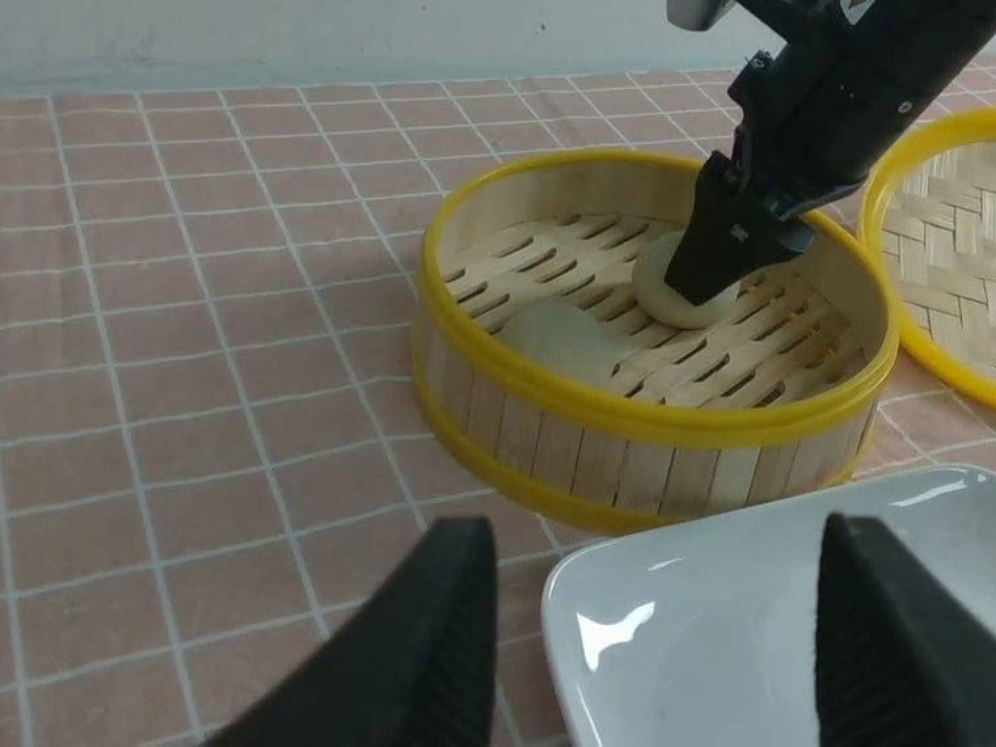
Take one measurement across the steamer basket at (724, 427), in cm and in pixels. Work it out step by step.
True size ≈ 19.9 cm
Edge pixels: (417, 317), (886, 373)
Size in the image = sqrt((886 - 417)^2 + (373 - 317)^2) = 472 px
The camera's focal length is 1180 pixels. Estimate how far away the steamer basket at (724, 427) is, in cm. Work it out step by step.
Distance from the camera = focal length * true size / size in the image = 1180 * 19.9 / 472 = 49.8 cm
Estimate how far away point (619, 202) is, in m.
0.64
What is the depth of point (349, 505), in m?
0.47
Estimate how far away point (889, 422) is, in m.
0.58
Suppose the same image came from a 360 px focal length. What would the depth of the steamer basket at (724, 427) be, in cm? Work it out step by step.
Distance from the camera = focal length * true size / size in the image = 360 * 19.9 / 472 = 15.2 cm
